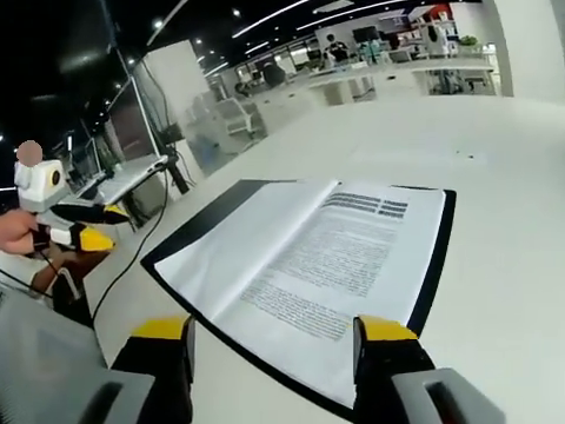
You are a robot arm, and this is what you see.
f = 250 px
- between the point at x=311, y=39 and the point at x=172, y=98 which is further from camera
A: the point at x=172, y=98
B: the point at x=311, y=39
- B
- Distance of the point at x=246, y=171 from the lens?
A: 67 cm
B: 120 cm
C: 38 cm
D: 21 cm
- A
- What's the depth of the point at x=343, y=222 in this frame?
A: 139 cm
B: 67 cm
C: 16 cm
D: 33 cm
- D
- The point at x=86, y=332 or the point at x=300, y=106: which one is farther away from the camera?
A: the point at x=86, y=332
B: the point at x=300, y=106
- B
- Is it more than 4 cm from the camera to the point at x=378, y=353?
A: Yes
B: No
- A
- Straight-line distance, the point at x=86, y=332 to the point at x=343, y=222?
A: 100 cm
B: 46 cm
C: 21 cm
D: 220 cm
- B
